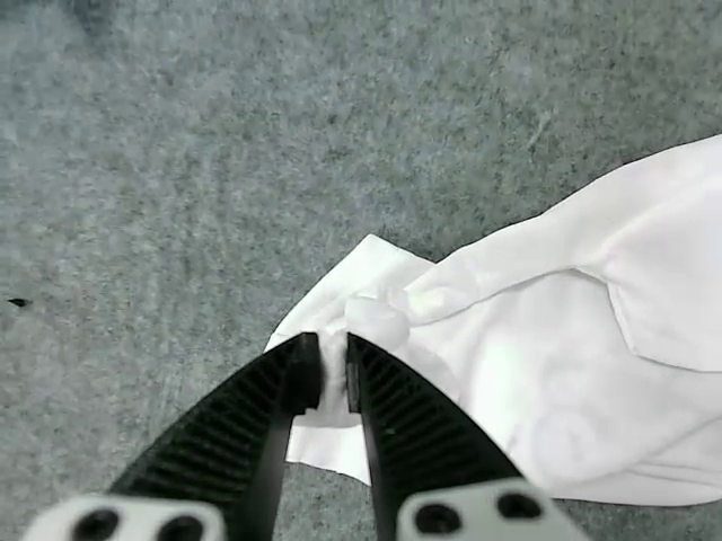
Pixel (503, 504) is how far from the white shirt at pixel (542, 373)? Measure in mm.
131 millimetres
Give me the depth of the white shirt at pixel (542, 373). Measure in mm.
196 millimetres
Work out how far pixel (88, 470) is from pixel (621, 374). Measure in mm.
217 millimetres
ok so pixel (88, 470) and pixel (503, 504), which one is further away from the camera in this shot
pixel (88, 470)
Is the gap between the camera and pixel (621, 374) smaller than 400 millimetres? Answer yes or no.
yes
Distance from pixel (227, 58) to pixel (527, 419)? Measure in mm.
178 millimetres
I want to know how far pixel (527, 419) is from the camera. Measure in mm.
191 millimetres
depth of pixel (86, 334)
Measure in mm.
210 millimetres
